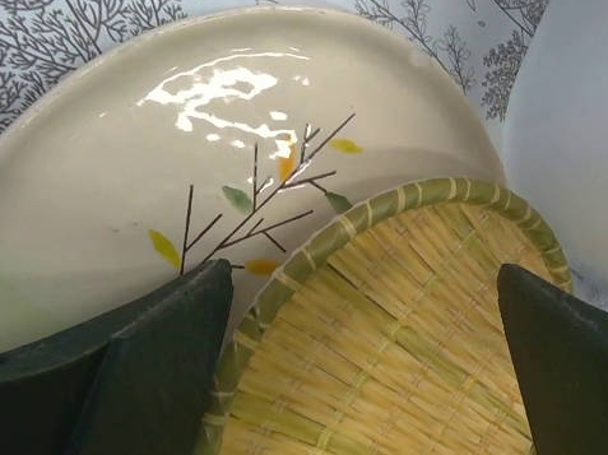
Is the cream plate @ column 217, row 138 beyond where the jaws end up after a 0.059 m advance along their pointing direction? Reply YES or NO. NO
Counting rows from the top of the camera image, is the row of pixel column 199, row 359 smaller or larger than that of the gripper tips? Larger
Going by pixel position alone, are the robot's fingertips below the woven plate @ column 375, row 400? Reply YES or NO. NO
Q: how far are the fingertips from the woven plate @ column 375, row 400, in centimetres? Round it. 6 cm
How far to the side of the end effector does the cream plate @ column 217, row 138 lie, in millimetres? Left by 42 mm
